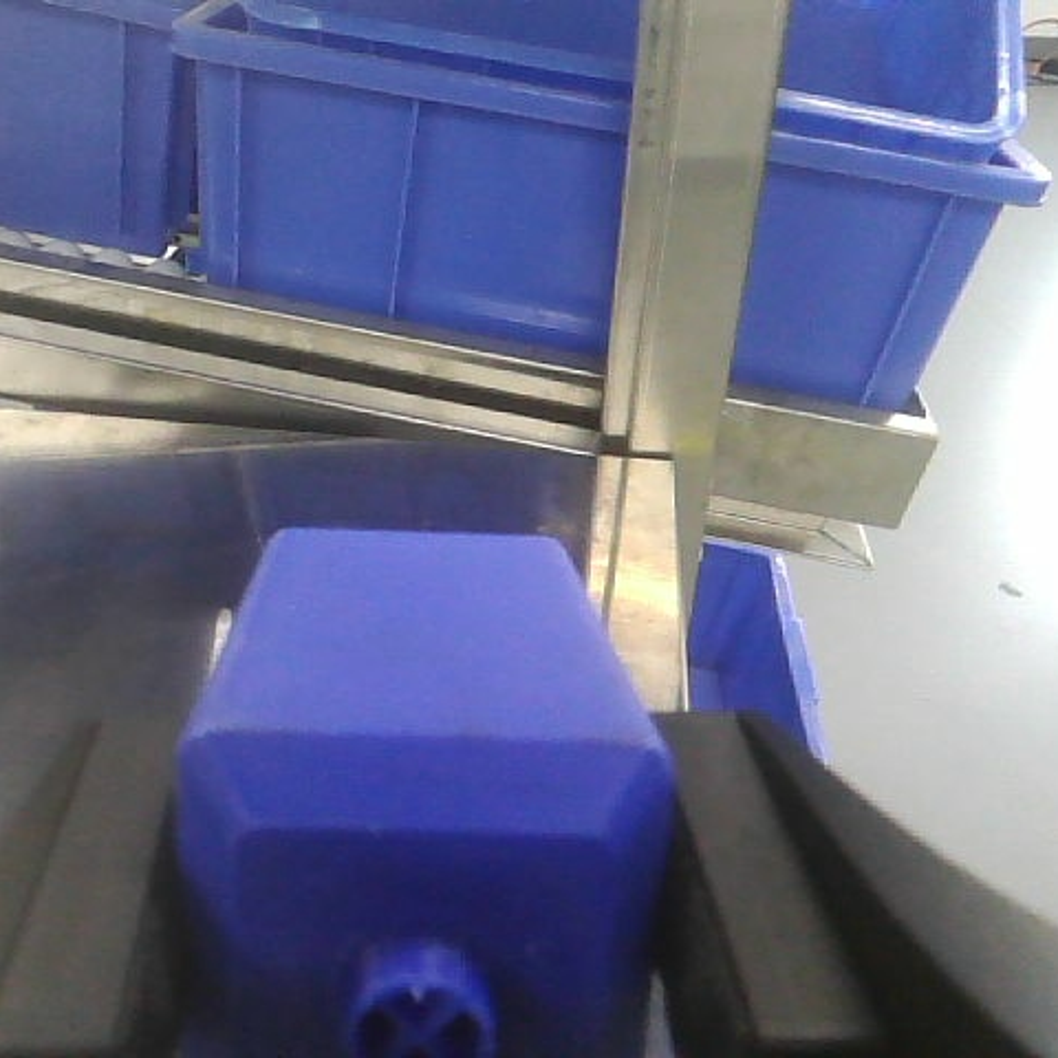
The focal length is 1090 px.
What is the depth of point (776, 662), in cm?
109.7
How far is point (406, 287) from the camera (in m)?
0.670
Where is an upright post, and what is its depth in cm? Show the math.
Pixel: (684, 265)
Edge pixels: (609, 340), (732, 355)
Size in the image = sqrt((732 - 609)^2 + (355 - 340)^2) = 124 px
Actual size ≈ 6.5 cm
Depth = focal length * actual size / size in the image = 1090 * 6.5 / 124 = 57.1 cm
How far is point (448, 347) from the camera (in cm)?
64.9
